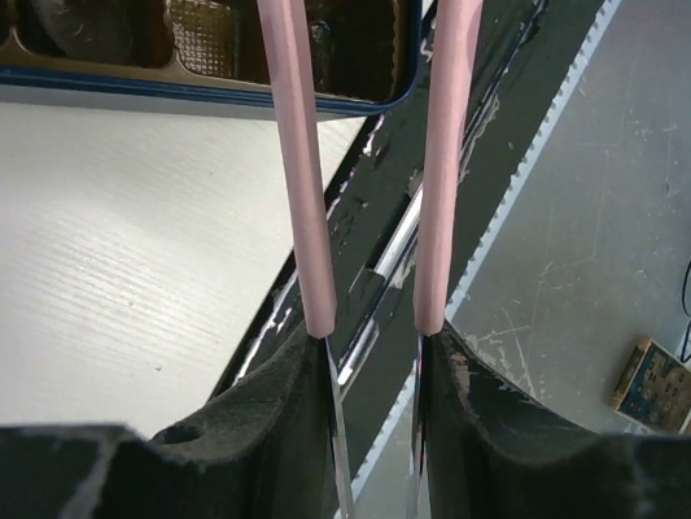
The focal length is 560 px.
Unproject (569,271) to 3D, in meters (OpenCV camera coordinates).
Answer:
(0.180, 0.010, 0.437)

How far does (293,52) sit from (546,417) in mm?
67

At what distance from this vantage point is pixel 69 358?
260 mm

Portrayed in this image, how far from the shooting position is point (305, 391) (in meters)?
0.093

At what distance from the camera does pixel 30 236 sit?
9.38 inches

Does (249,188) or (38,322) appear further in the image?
(249,188)

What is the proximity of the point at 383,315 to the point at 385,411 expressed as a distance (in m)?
0.070

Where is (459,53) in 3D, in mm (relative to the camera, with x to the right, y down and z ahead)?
(18, -32, 85)

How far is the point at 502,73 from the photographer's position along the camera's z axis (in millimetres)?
344

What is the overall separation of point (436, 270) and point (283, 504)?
0.054m

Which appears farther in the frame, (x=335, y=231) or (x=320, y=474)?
(x=335, y=231)

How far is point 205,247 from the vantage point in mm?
279

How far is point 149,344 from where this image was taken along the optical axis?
0.278m

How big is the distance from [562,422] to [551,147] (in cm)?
34.7

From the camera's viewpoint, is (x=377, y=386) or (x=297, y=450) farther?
(x=377, y=386)

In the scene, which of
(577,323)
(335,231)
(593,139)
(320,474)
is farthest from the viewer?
(577,323)

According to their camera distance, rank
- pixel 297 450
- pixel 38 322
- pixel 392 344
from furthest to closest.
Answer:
pixel 392 344 > pixel 38 322 > pixel 297 450

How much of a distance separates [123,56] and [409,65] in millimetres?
102

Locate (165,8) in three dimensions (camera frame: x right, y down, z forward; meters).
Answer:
(-0.063, -0.088, 0.198)

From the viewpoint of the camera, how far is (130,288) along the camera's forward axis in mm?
266

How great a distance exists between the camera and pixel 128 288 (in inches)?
10.43

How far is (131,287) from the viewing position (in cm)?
26.6

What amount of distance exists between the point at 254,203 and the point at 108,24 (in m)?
0.109
